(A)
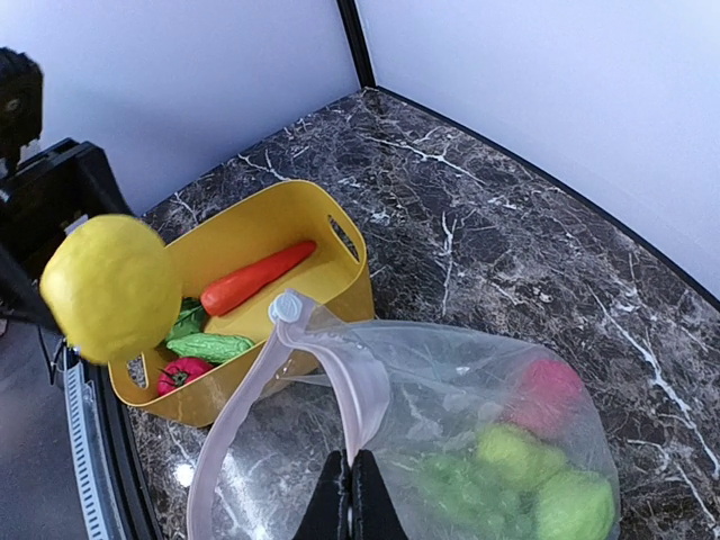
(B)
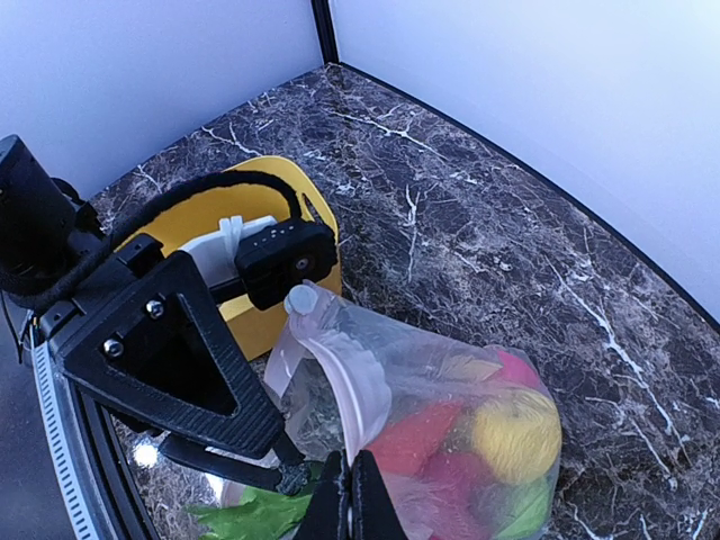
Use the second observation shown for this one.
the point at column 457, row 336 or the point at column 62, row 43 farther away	the point at column 62, row 43
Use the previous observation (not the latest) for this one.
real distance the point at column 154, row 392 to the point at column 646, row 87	68.2 centimetres
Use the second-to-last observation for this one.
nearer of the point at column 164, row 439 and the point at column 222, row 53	the point at column 164, row 439
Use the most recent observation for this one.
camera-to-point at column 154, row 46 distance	62.2 centimetres
